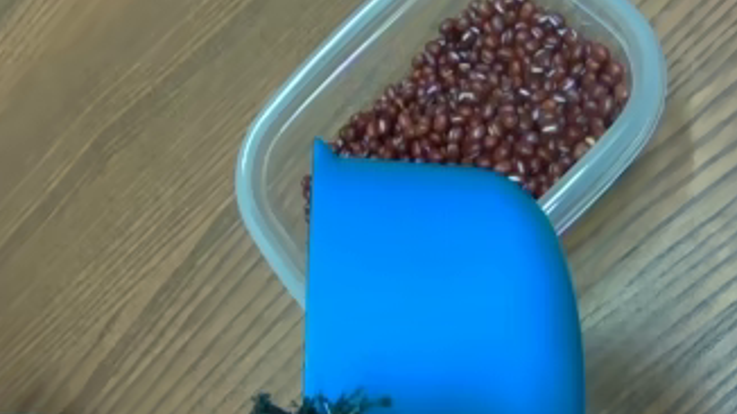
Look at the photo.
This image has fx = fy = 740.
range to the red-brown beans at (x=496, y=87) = 11.7 inches
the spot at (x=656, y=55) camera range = 9.7 inches
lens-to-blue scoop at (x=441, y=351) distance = 4.4 inches
